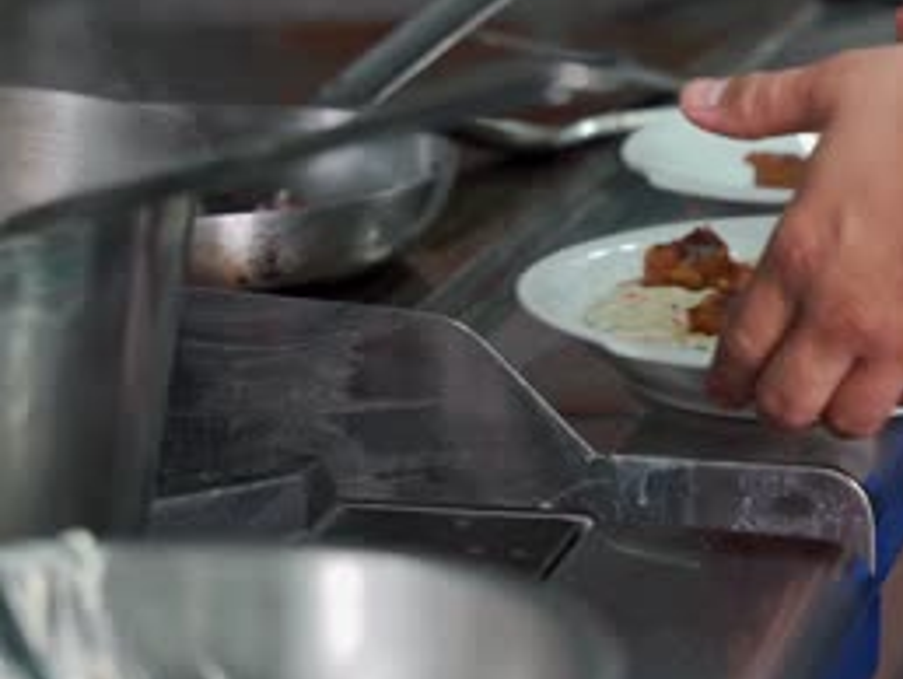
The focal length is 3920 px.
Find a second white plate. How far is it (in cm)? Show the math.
Pixel: (705, 159)
Endpoints: (621, 152), (810, 152)
Span in pixels = 810 - 621 = 189 px
Real span: about 9.8 cm
Depth = focal length * real span / span in pixels = 3920 * 9.8 / 189 = 203.3 cm
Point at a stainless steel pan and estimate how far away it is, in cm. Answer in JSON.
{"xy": [372, 173], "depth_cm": 194.9}
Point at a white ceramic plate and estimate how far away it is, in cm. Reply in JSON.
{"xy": [687, 365], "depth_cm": 167.2}
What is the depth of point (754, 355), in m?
1.617
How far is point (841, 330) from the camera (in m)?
1.584
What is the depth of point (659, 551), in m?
1.619
